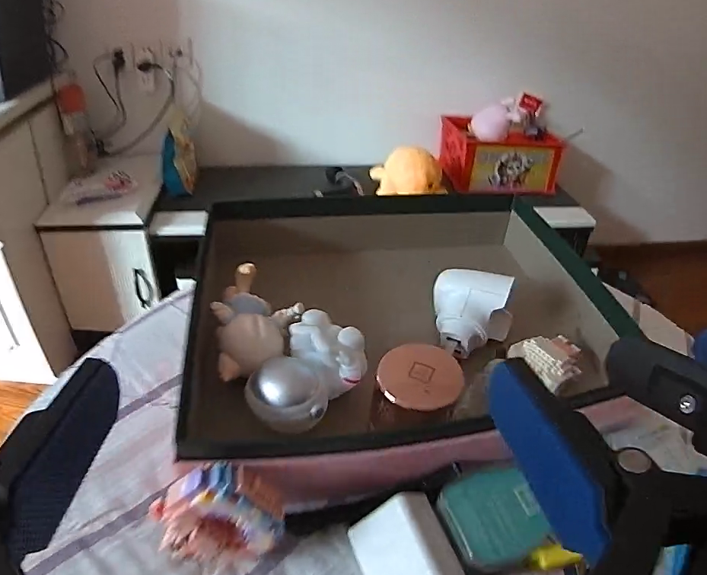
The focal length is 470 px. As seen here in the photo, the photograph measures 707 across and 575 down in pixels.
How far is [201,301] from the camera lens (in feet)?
0.906

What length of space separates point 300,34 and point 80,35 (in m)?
0.642

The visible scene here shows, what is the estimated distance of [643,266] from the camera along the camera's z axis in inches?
69.19

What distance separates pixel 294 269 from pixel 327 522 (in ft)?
0.732

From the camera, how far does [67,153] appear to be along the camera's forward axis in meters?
1.082

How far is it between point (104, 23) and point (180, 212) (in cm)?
60.0

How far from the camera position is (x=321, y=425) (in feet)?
0.855

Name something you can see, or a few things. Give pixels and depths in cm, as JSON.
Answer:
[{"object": "silver dome", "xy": [287, 395], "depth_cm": 24.2}, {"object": "pink round tin", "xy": [420, 376], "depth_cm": 23.8}, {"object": "white block model", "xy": [546, 355], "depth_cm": 28.5}, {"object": "dark tray", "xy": [197, 340], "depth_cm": 25.4}]

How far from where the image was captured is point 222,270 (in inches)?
14.23

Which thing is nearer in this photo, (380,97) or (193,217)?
(193,217)

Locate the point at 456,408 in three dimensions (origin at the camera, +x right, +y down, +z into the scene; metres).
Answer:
(0.053, 0.062, 0.231)

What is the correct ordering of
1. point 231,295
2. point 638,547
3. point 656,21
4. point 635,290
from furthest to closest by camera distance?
point 635,290 > point 656,21 > point 231,295 > point 638,547

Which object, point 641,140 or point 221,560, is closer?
point 221,560

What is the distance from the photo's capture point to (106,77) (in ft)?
3.566

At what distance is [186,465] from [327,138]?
1.243m

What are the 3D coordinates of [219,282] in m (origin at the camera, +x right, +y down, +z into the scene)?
(-0.098, -0.002, 0.336)

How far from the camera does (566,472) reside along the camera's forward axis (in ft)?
0.259

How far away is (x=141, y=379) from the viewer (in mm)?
282
